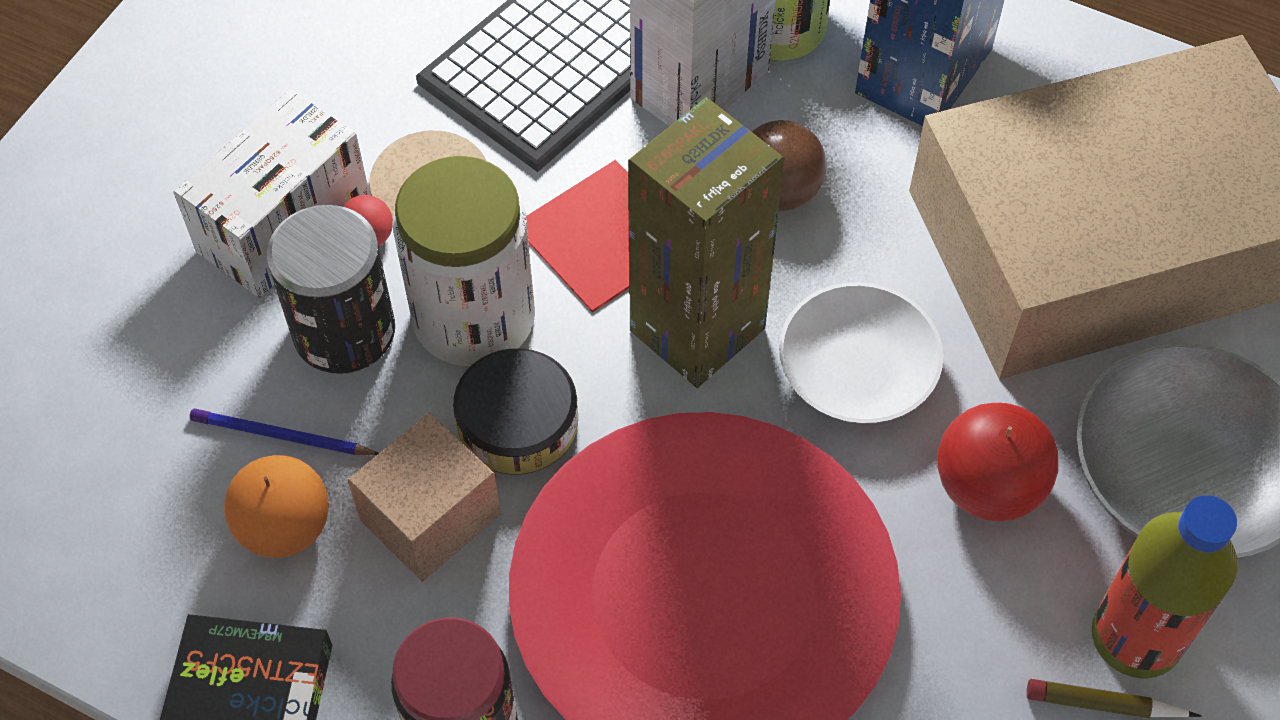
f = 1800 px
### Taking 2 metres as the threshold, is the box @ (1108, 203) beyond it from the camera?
no

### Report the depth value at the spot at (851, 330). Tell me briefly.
Somewhere near 1.30 metres.

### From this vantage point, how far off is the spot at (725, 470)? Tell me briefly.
Somewhere near 1.23 metres.

